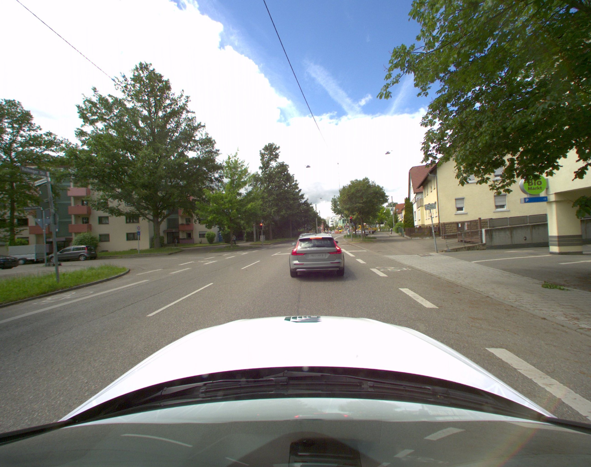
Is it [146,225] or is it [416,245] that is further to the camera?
[146,225]

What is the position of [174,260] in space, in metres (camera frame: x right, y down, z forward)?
(-9.37, 2.11, 16.50)

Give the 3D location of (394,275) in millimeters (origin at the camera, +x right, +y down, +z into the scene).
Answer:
(3248, 1448, 7577)

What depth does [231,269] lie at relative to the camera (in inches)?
411

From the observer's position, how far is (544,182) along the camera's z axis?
10791 mm

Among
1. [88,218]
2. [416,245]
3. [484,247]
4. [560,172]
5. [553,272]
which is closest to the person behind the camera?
[553,272]

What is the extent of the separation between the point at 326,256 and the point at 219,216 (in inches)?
803

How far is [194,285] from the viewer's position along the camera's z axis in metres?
7.37

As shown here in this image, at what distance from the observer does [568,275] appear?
654cm

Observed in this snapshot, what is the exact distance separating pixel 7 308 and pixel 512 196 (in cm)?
3285

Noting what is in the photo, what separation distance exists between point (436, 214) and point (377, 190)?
27.3 feet

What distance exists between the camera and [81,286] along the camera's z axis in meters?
8.03

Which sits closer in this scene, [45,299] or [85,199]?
[45,299]

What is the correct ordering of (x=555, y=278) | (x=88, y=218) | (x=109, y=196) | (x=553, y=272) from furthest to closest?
(x=88, y=218), (x=109, y=196), (x=553, y=272), (x=555, y=278)

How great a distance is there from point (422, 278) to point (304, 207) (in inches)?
1724

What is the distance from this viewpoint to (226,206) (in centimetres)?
2399

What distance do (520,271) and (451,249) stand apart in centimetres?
590

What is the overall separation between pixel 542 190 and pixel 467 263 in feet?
20.1

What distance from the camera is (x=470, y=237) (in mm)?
15641

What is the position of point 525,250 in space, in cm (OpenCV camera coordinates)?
(1276, 100, 1248)

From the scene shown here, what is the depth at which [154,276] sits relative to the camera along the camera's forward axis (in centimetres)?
999

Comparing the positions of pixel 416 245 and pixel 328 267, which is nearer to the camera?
pixel 328 267

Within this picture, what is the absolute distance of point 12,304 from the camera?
6142 mm
